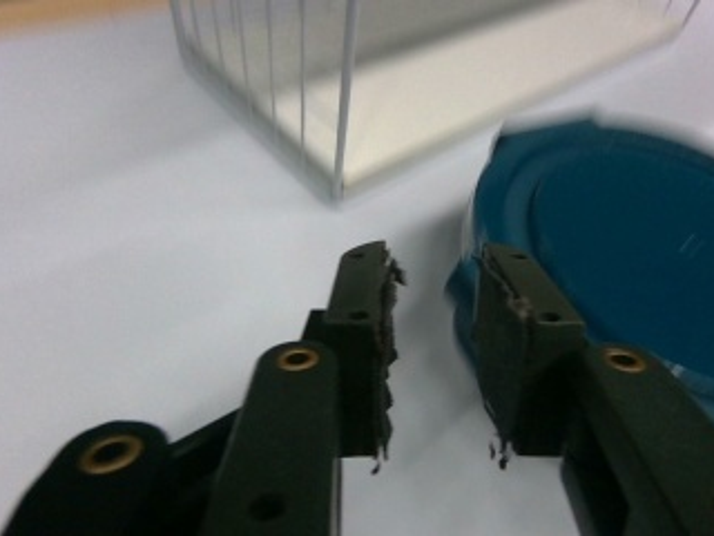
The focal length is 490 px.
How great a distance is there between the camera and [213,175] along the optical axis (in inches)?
9.96

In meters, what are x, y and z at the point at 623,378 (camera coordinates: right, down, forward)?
(0.037, 0.015, 0.065)

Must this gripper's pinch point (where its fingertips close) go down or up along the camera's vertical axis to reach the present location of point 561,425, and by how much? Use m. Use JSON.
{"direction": "down", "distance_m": 0.018}

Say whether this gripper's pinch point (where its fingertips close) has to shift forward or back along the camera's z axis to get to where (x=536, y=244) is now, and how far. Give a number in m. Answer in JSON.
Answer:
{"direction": "forward", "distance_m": 0.039}

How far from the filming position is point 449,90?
30.3 centimetres

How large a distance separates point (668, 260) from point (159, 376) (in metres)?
0.182

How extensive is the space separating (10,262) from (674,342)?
246 millimetres

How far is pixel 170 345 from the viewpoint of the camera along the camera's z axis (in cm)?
19.2

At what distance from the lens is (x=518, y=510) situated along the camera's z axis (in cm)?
16.4

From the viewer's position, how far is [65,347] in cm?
18.8

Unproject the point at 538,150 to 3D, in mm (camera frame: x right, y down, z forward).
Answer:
(70, -45, 183)

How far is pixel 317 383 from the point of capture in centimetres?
6.8

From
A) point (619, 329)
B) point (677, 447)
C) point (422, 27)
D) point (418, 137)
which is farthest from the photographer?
point (422, 27)

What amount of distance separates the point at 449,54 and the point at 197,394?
273 mm

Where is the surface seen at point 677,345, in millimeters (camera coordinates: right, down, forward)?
(85, 20, 122)

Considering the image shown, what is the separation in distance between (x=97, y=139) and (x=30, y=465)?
16.8 centimetres

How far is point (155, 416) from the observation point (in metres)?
0.175

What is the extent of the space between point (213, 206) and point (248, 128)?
0.212 ft

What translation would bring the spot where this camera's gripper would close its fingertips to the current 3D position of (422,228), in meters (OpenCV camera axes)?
(0.017, -0.027, 0.132)

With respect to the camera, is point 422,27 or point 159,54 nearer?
point 159,54

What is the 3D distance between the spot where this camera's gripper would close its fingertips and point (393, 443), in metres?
0.085

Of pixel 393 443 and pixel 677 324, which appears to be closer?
pixel 677 324

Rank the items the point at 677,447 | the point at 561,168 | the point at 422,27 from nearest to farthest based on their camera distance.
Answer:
the point at 677,447 < the point at 561,168 < the point at 422,27

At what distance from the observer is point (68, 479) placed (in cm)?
5.6

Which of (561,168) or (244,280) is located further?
(244,280)

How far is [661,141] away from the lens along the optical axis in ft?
0.631

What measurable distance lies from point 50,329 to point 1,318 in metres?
0.019
